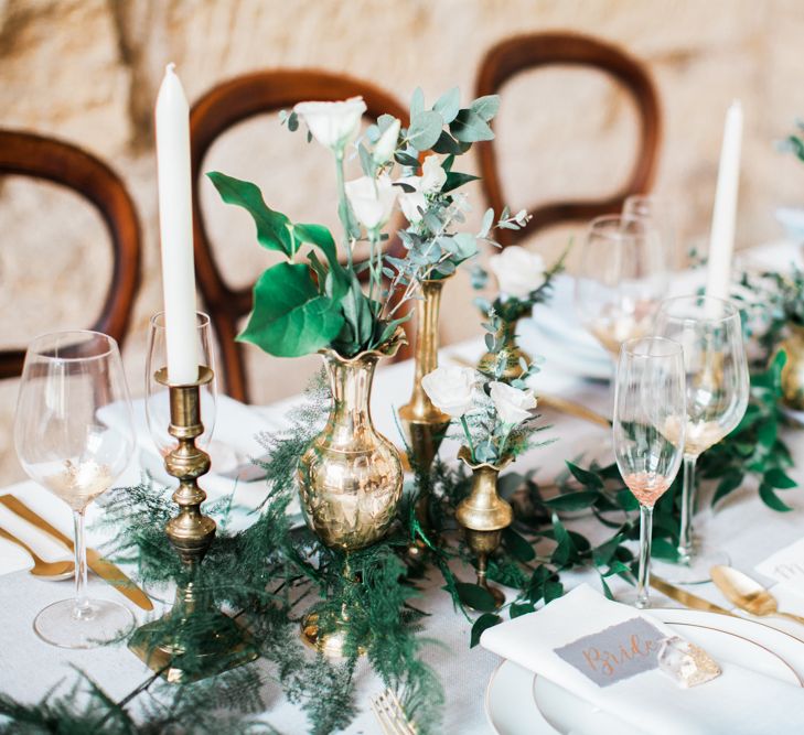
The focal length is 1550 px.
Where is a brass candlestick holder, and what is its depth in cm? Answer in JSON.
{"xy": [191, 549], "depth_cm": 104.4}
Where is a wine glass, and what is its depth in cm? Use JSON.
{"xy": [76, 458], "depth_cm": 107.6}
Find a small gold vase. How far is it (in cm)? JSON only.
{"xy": [349, 481], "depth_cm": 106.6}
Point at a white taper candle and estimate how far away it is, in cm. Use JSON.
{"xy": [175, 229], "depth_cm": 98.5}
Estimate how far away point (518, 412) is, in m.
1.09
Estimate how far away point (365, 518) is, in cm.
107.5
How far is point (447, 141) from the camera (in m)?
1.08
